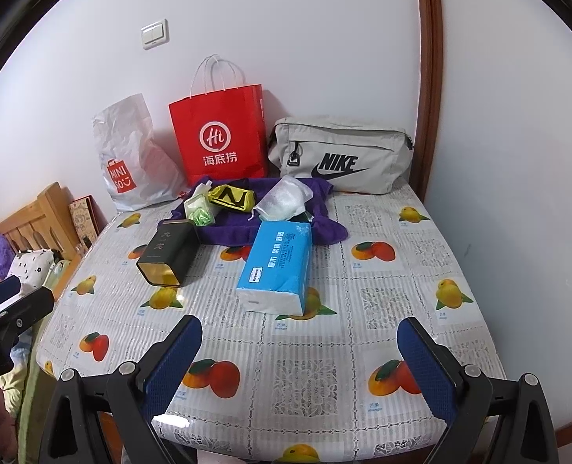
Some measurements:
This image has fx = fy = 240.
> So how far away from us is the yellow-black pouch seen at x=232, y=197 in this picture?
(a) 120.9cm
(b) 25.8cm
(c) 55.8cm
(c)
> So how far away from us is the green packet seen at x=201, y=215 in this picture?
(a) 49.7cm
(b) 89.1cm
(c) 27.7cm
(a)
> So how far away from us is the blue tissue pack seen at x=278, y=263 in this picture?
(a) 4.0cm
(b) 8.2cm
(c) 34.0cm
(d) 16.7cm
(c)
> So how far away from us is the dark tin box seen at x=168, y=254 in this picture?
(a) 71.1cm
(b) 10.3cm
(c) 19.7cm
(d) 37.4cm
(d)
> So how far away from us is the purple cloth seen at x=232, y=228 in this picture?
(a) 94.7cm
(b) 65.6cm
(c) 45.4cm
(c)
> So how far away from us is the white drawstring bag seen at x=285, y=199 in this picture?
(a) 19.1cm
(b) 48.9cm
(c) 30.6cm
(b)
